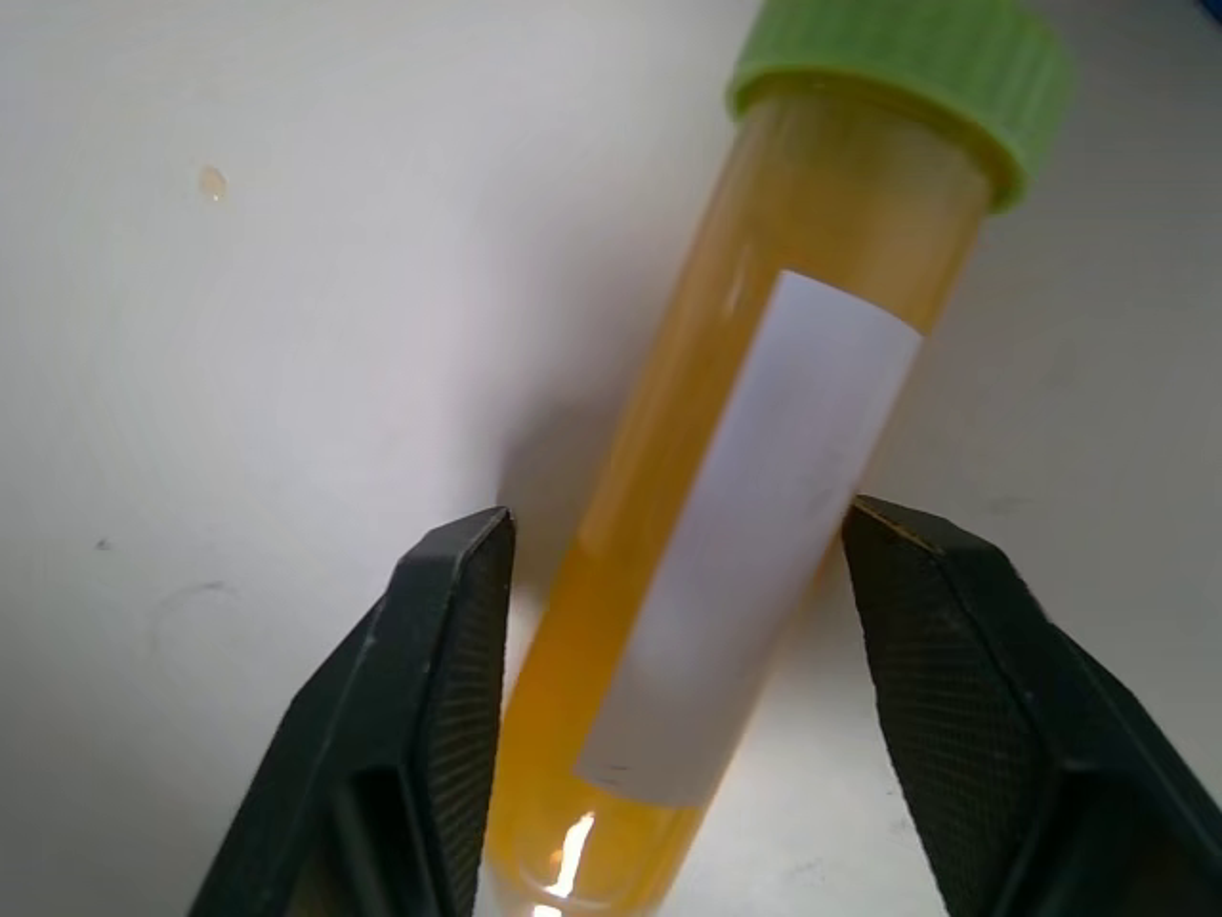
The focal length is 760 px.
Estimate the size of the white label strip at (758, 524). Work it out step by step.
True size ≈ 6.0 cm
Edges: (643, 801), (854, 297)
Apparent size = √((854 - 643)² + (801 - 297)²) = 546 px
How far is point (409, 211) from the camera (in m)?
0.096
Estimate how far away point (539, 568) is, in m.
0.101
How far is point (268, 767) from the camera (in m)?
0.060
